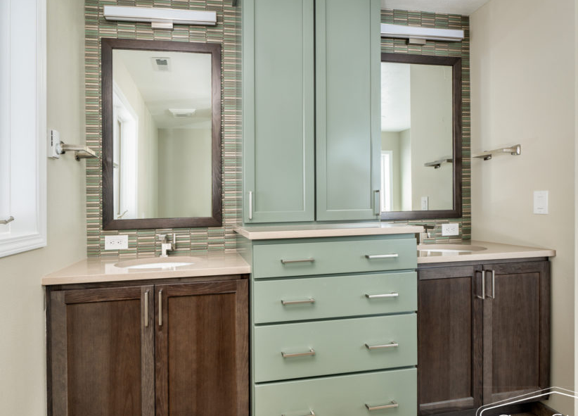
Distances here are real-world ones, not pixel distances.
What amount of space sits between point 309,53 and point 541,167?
1452 mm

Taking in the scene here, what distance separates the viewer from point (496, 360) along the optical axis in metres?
2.05

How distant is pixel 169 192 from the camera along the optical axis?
2239mm

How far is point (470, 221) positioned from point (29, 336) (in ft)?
8.77

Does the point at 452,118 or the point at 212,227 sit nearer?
the point at 212,227

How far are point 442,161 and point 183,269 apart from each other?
1944 millimetres

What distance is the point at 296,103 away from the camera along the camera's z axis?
2097 millimetres

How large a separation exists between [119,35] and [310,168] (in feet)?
4.50

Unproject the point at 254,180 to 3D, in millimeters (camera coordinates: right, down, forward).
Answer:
(-192, -147, 2036)

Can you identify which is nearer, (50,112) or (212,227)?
(50,112)

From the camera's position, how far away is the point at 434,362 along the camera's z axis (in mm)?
1975

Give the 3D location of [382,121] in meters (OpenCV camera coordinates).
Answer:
(0.61, -0.57, 2.51)

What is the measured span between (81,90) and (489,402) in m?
2.84

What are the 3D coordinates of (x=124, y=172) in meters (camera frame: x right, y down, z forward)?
(-0.98, -0.21, 2.20)

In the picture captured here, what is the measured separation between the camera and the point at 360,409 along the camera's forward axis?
68.4 inches

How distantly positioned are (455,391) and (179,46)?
2.48 m

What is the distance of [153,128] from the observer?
2245 millimetres

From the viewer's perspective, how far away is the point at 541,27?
2.17 metres

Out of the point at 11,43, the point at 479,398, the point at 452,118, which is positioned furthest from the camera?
the point at 452,118

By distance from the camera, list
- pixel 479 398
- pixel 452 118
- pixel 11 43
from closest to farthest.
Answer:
pixel 11 43, pixel 479 398, pixel 452 118

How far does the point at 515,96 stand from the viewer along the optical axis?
2.34 meters

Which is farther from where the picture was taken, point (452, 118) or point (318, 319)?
point (452, 118)

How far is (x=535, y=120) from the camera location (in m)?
2.20
